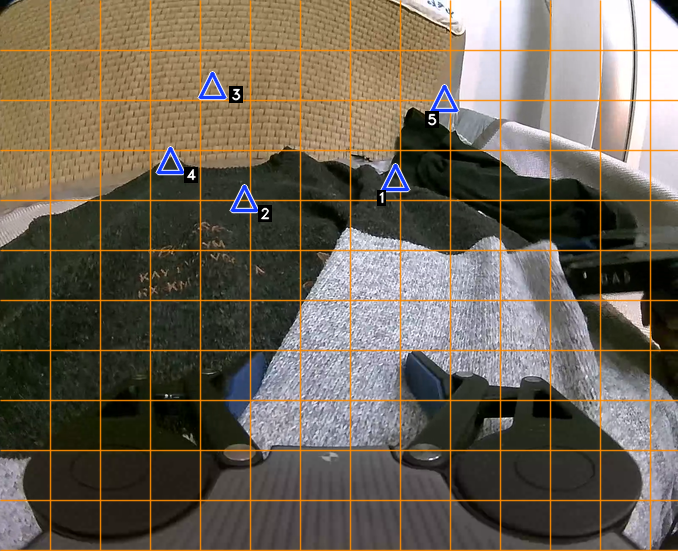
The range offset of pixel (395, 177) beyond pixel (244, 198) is 15.0cm.
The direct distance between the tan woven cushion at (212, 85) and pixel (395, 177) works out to 33.6cm.
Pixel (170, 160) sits 38.7cm from the camera.
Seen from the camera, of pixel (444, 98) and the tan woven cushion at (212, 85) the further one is pixel (444, 98).
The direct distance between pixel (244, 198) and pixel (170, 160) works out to 17.2cm.
